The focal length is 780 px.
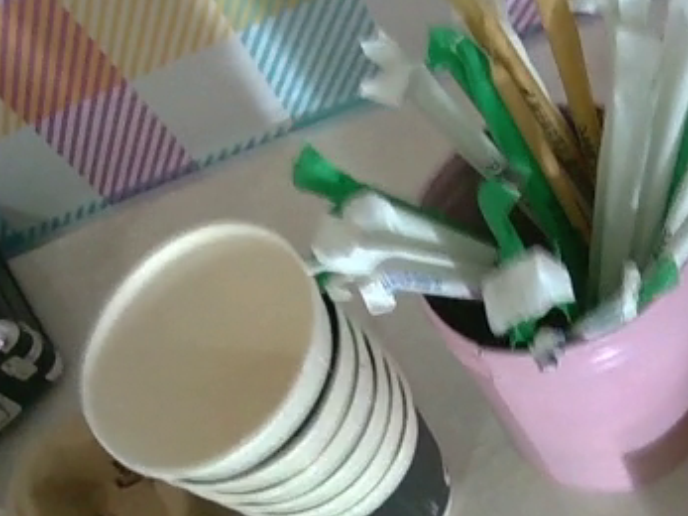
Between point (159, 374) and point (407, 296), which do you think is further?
point (407, 296)

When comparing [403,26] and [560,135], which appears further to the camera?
[403,26]

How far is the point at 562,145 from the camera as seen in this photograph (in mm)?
293

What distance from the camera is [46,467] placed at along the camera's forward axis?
41.2 centimetres

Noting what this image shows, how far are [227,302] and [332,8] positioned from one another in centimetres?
32.7

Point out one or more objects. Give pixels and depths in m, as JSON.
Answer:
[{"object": "takeout coffee cup", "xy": [258, 401], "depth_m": 0.239}]

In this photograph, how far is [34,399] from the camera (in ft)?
1.746

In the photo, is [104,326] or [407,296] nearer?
[104,326]

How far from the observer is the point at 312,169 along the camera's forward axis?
0.243 m

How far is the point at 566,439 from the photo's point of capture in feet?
1.014

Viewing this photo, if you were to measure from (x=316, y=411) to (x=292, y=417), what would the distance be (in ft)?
0.042

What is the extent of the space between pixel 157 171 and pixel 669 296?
471mm

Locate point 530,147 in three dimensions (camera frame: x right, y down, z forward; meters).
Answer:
(0.067, -0.039, 0.283)

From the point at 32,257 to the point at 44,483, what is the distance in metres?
0.267

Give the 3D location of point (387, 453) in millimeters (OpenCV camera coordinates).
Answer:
(16, 73, 288)

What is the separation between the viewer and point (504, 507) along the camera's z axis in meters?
0.379

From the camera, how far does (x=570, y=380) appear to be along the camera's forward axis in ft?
0.853

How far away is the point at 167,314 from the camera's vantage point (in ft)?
0.899
